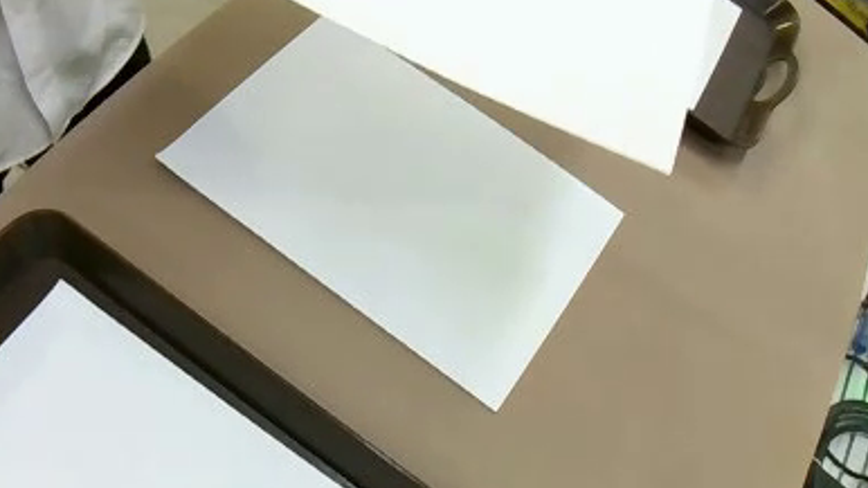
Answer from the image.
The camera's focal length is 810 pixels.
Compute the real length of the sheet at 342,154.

I'd put the sheet at 342,154 at 292 mm.

